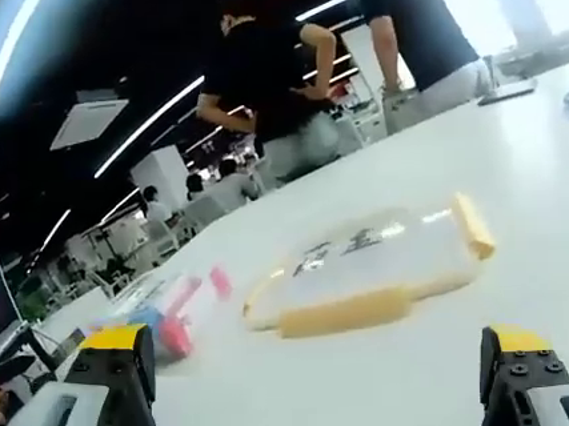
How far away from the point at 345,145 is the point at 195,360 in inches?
44.58

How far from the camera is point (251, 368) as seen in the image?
0.224 m

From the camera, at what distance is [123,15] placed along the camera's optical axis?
6.170 feet

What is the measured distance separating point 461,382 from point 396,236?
17.9cm

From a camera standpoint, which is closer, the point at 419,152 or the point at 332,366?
the point at 332,366

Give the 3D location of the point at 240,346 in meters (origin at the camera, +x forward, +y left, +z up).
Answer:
(0.263, 0.047, -0.136)

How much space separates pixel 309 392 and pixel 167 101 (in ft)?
15.340

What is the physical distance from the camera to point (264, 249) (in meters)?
0.524

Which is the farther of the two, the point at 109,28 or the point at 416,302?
the point at 109,28

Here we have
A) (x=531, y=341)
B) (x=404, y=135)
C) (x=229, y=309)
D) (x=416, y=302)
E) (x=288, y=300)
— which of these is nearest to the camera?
(x=531, y=341)

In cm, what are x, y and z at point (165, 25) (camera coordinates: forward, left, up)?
(244.6, 139.4, 206.2)

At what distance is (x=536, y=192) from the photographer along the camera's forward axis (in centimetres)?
21.0

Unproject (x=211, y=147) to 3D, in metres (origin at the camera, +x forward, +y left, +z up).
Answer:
(4.061, 1.112, 0.979)

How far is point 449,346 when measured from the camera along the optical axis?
141 millimetres

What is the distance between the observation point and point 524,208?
0.205m

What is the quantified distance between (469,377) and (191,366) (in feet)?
0.877

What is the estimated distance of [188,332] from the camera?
0.314 m

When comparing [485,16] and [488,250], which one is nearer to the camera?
[488,250]

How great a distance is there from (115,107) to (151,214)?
1.536 metres

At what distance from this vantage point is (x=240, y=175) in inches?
118.24

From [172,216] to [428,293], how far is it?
3629mm

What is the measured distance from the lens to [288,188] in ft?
3.568

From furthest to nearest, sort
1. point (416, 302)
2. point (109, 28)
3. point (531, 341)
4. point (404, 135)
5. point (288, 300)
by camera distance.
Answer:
1. point (109, 28)
2. point (404, 135)
3. point (288, 300)
4. point (416, 302)
5. point (531, 341)
